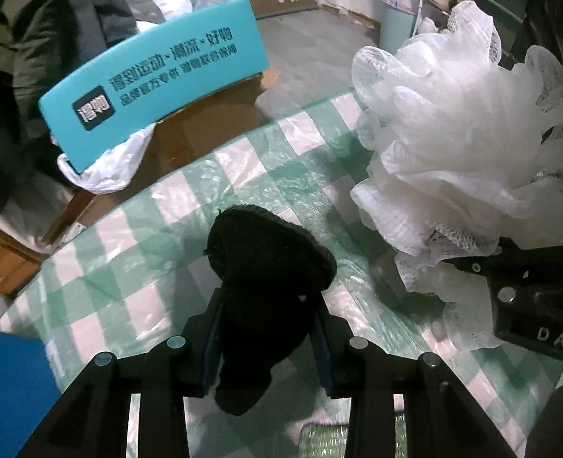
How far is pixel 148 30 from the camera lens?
217 mm

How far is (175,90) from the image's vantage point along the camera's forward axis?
0.293 meters

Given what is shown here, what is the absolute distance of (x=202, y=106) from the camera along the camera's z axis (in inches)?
13.72

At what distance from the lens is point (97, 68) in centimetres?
20.6

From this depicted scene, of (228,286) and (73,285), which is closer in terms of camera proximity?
(228,286)

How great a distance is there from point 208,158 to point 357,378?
0.180 m

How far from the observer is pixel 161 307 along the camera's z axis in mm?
159

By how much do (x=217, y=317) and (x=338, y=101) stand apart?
216mm

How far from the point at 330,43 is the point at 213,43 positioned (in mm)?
986

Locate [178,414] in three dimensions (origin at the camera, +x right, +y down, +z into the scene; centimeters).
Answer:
(-2.5, 4.7, 4.7)

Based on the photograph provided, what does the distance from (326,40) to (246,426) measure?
53.90 inches

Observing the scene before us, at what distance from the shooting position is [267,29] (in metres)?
1.039

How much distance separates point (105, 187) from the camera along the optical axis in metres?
0.302

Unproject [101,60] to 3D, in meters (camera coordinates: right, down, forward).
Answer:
(-0.226, -0.220, 0.204)

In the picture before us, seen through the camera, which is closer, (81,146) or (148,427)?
(148,427)

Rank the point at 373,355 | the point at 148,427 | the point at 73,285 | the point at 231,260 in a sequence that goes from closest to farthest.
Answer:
the point at 148,427, the point at 373,355, the point at 231,260, the point at 73,285

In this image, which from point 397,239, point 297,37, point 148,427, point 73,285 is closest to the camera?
point 148,427

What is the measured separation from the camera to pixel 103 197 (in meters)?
0.458

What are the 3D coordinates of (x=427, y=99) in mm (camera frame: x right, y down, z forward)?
(72, -62, 95)

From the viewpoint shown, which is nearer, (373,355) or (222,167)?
(373,355)

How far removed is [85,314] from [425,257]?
244 mm

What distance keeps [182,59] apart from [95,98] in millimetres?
131

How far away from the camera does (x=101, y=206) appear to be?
1.519 ft
